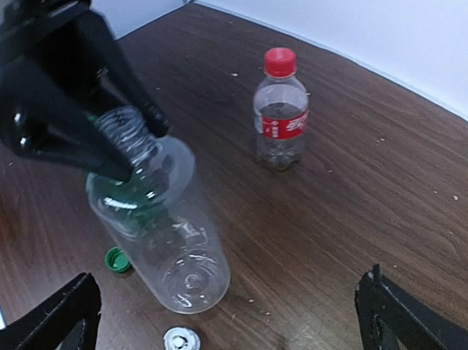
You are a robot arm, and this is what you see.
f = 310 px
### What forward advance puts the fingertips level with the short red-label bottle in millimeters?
235 mm.

